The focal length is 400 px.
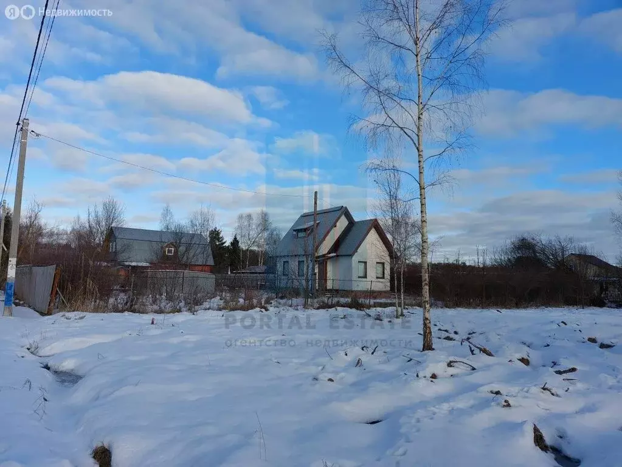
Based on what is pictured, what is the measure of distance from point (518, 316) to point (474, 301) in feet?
21.7

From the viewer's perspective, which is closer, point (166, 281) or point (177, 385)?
point (177, 385)

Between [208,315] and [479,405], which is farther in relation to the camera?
[208,315]

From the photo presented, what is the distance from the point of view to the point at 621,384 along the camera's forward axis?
514cm

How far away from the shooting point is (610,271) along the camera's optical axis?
75.5 feet

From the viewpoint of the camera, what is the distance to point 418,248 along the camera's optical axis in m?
15.6

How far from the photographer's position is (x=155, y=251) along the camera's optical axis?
41.7 metres

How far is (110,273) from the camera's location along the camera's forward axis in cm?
1448

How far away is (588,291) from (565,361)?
17.8 meters

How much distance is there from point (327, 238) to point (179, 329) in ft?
63.3

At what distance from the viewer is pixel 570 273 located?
2171 centimetres

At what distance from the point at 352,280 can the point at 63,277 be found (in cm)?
1605

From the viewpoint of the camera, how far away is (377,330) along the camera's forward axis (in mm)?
10013

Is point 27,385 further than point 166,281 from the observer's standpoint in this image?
No

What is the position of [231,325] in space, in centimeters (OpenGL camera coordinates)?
(-213, -248, -1074)

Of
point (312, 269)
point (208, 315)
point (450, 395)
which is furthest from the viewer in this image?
point (312, 269)

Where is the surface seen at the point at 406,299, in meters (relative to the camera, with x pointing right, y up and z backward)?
(4.83, -3.33, -20.12)

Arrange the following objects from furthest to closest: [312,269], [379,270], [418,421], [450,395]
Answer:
[379,270] > [312,269] > [450,395] > [418,421]

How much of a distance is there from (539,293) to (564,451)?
19846 millimetres

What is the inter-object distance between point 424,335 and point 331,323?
4478mm

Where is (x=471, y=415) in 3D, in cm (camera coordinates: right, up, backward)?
(168, -190, -416)

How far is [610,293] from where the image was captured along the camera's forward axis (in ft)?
67.8

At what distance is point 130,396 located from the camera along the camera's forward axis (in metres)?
4.84
